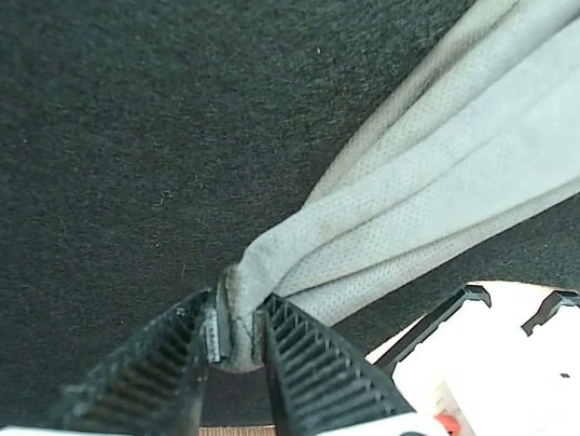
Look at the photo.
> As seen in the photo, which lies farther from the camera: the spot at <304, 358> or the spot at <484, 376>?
spot at <484, 376>
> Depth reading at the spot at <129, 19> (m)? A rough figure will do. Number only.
0.14
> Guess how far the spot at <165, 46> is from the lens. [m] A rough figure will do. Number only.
0.14
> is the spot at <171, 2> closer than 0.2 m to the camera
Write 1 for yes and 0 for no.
1
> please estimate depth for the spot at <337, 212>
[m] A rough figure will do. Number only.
0.14
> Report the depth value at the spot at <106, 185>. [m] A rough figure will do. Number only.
0.16
